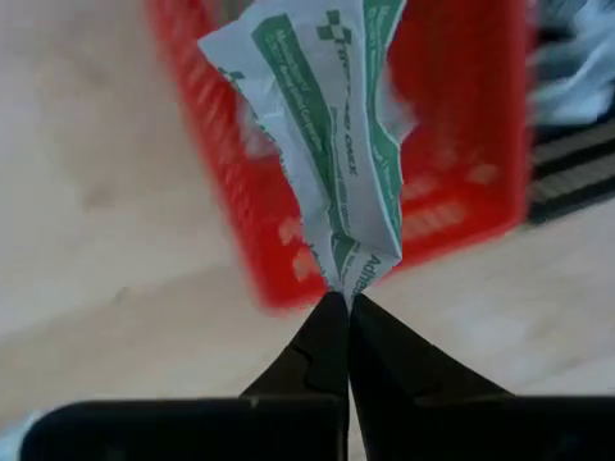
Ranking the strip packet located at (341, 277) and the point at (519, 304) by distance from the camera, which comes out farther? The point at (519, 304) is further away.
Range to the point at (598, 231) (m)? Depth: 0.262 m.
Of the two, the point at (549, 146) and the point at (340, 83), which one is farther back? The point at (549, 146), I'd say.
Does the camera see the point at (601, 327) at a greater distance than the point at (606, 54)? Yes
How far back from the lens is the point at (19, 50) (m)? Its depth is about 0.150 m.
